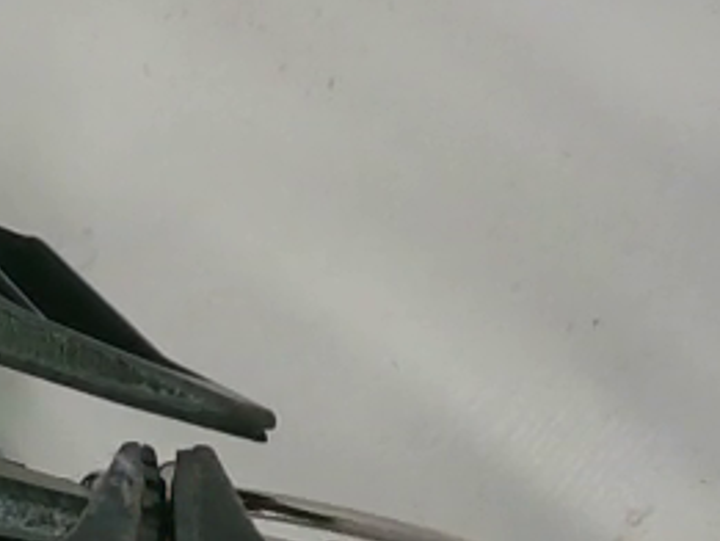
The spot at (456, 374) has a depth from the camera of 48.4 cm.
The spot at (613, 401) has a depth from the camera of 45.2 cm.
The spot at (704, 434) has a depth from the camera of 43.3 cm.
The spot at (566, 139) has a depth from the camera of 50.3 cm.
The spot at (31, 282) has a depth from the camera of 20.2 cm.
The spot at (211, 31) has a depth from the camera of 62.4 cm.
